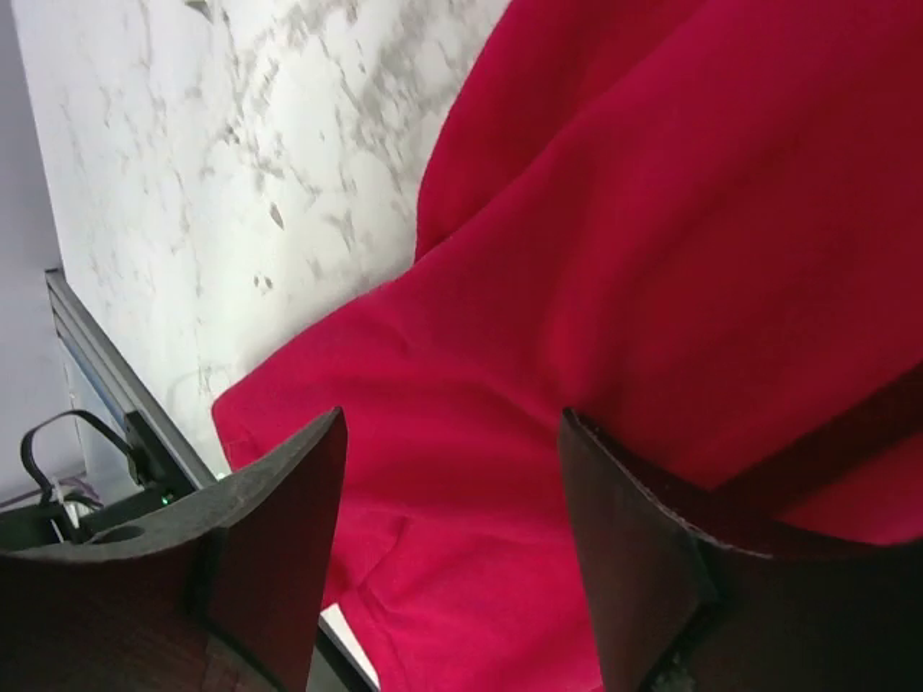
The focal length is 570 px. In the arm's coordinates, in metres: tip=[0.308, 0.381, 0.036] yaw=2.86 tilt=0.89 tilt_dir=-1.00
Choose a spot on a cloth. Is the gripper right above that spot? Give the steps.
Cloth: pixel (671, 241)
Going straight down, the gripper lands at: (492, 405)
Error right in the picture ~ 0.048 m
Error up in the picture ~ 0.052 m
Picture right, in the arm's axes = (cos(yaw), sin(yaw)) = (cos(2.86), sin(2.86)) = (-0.961, 0.278)
Picture up, in the arm's axes = (-sin(yaw), cos(yaw)) = (-0.278, -0.961)
Move = error right * picture right + error up * picture up = 0.048 * (-0.961, 0.278) + 0.052 * (-0.278, -0.961) = (-0.061, -0.037) m
New position = tip + move = (0.308, 0.381) + (-0.061, -0.037) = (0.247, 0.344) m
Length of the move = sqrt((-0.061)**2 + (-0.037)**2) = 0.071 m
Lined up (within 0.02 m)? 0.071 >= 0.02, so no
